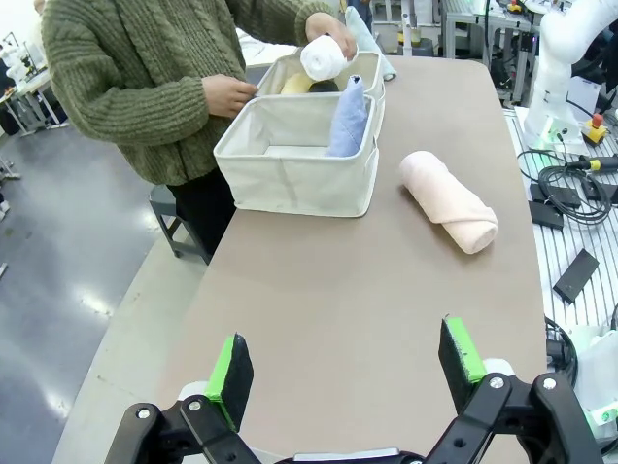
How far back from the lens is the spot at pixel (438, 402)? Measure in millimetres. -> 426
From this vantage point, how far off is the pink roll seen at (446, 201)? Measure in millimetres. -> 557
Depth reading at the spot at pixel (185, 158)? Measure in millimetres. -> 762
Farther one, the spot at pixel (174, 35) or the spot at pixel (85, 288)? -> spot at pixel (85, 288)
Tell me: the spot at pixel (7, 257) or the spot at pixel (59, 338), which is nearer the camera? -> spot at pixel (59, 338)
